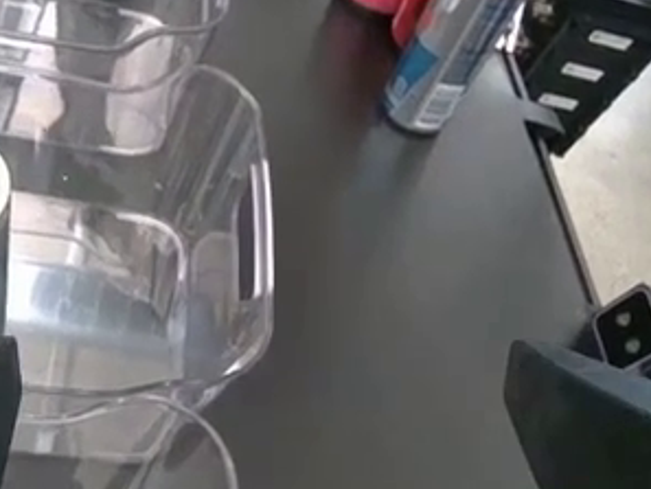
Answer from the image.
the surface at x=332, y=417 distance from the surface at x=327, y=108 = 241 millimetres
the surface at x=592, y=119 range from camera = 884 millimetres
the surface at x=529, y=18 depth estimate = 801 millimetres
the surface at x=332, y=417 range from camera = 371 millimetres
the surface at x=400, y=25 z distance from camera = 602 millimetres
depth diff the surface at x=476, y=235 - the surface at x=413, y=461 = 123 millimetres
